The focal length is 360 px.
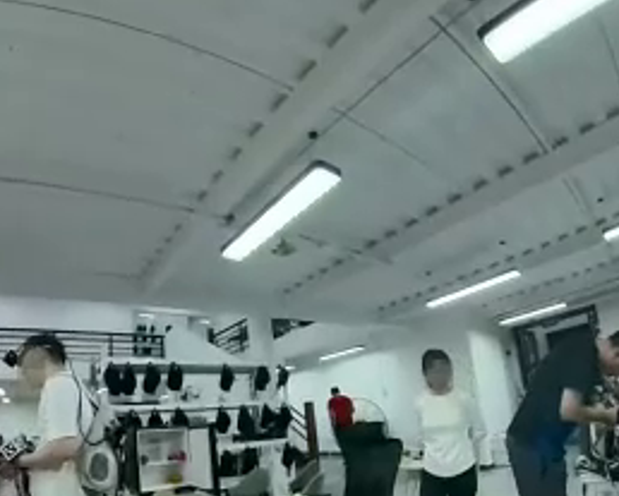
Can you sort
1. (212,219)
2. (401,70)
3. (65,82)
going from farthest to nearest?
(212,219) → (401,70) → (65,82)

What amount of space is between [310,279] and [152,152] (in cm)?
262.9

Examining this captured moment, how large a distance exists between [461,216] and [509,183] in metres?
0.47

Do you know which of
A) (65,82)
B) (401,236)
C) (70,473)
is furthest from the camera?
(401,236)

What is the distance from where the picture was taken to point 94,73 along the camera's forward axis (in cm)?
153.2

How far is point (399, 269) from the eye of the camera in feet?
13.94

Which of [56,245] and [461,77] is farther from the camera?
[56,245]

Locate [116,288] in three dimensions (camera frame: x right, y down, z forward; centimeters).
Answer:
(-198.6, 35.3, 338.3)

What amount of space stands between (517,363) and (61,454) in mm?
5744

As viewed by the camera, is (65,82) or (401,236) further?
(401,236)

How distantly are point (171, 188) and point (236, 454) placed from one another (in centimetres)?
241.7

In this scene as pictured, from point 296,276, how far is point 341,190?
1621mm

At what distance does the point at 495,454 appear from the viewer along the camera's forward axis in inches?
174.39

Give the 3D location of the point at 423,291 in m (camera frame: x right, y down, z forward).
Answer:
(1.490, 0.519, 4.797)

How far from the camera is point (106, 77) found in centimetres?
157.7

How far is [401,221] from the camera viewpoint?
342.7 centimetres

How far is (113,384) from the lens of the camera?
2389 millimetres

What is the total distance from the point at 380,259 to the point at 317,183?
1.75 meters

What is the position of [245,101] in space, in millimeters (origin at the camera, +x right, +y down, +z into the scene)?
(-314, -800, 1966)

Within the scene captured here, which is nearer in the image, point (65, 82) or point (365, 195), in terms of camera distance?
point (65, 82)

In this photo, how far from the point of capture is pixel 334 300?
4.74 metres

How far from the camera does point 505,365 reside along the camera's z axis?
16.123 ft

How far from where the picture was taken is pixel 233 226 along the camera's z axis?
2959 millimetres
